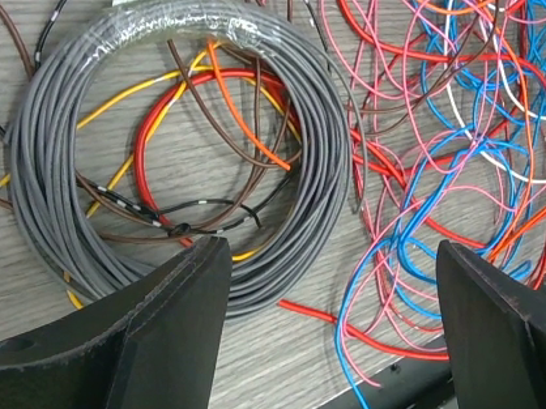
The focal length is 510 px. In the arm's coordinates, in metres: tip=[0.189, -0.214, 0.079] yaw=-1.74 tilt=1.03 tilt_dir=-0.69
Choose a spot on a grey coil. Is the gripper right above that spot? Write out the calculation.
Grey coil: at (52, 224)
Going straight down, the gripper lands at: (226, 231)
Gap right in the image ≈ -0.062 m
Gap up in the image ≈ 0.008 m
Image right, in the arm's axes = (cos(yaw), sin(yaw)) = (cos(-1.74), sin(-1.74)) = (-0.168, -0.986)
Image up, in the arm's axes = (-sin(yaw), cos(yaw)) = (0.986, -0.168)
Move = gap right * image right + gap up * image up = -0.062 * (-0.168, -0.986) + 0.008 * (0.986, -0.168) = (0.018, 0.060) m
Goal = tip + move = (0.189, -0.214) + (0.018, 0.060) = (0.207, -0.154) m
Length of the move = sqrt(0.018^2 + 0.060^2) = 0.063 m
Lined up (within 0.02 m)? 0.063 >= 0.02, so no
